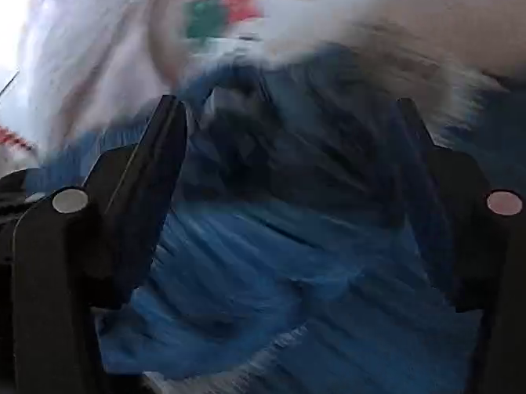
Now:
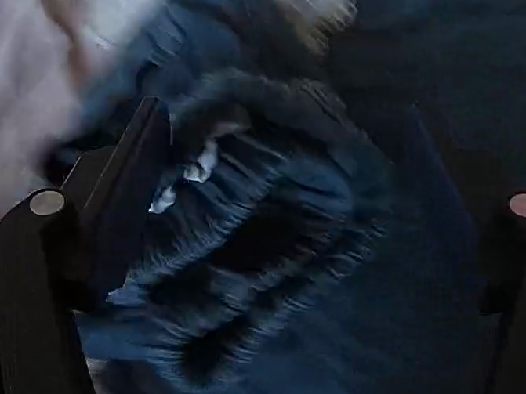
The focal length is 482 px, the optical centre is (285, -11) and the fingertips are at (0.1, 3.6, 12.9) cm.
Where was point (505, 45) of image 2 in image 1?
out of view
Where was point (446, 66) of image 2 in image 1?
out of view
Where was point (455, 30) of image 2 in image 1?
out of view
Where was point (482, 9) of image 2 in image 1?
out of view
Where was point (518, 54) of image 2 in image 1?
out of view
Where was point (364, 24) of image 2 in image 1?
[488, 125]
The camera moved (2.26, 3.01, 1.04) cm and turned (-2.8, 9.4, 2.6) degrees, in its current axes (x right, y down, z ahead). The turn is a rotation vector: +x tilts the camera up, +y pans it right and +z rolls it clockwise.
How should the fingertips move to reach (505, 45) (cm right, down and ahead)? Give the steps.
In image 1: out of view, so can't triangulate
Depth by eye ≈ 15.2 cm
Right of the camera ≈ 7.5 cm
Down from the camera ≈ 1.9 cm
From the fingertips = (right, down, depth) - fingertips = (7.5, 1.9, 15.2) - (0.1, 3.6, 12.9) = (7.4, -1.7, 2.3) cm
Between the fingers? no
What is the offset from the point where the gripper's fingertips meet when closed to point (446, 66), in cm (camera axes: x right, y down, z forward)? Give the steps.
In image 1: out of view, so can't triangulate
Depth by eye ≈ 16.0 cm
Right of the camera ≈ 5.6 cm
Down from the camera ≈ 2.7 cm
From the fingertips = (right, down, depth) - fingertips = (5.6, 2.7, 16.0) - (0.1, 3.6, 12.9) = (5.5, -0.9, 3.1) cm
Between the fingers? no
